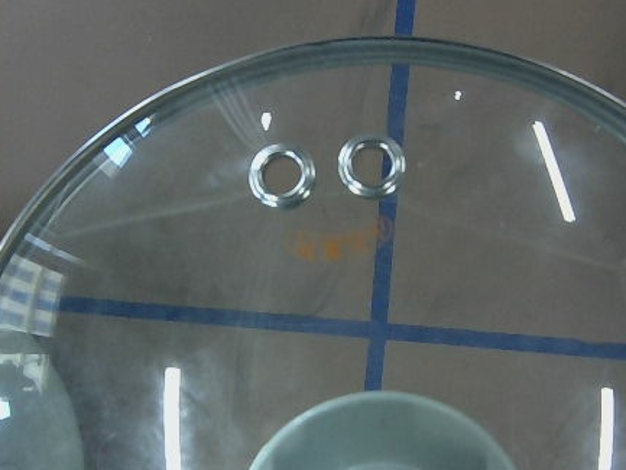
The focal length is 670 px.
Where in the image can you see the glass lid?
[372, 294]

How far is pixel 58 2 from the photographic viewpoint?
38.7 centimetres

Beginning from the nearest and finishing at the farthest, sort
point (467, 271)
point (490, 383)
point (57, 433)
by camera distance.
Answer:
point (57, 433) → point (467, 271) → point (490, 383)

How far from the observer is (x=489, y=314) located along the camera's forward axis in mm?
386

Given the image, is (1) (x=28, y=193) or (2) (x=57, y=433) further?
(1) (x=28, y=193)

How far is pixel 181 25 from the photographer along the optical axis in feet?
1.252

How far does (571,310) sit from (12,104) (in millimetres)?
341

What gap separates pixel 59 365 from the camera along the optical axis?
237mm

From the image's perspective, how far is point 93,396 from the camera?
0.248 m

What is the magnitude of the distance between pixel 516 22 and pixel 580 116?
0.185m

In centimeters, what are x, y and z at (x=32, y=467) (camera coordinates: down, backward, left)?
(7.5, -21.4, 9.0)

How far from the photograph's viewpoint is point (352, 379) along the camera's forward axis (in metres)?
0.399

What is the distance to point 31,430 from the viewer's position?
0.716 ft

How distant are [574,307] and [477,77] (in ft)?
0.683

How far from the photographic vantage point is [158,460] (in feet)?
0.846

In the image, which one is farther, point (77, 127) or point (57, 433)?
point (77, 127)

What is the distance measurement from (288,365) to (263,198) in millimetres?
159

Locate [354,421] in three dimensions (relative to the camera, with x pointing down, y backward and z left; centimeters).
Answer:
(4.4, -15.7, -1.0)
